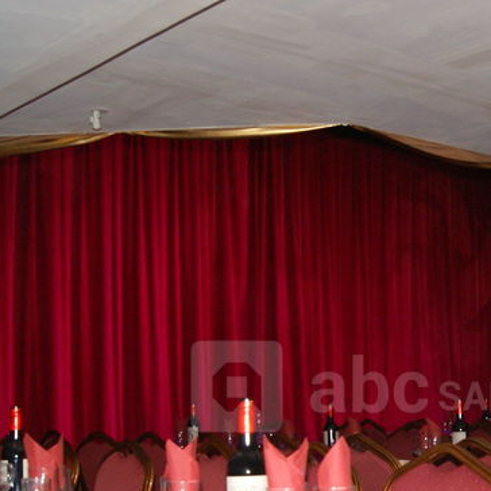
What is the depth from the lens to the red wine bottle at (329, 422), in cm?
475.0
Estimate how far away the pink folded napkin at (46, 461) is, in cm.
214.7
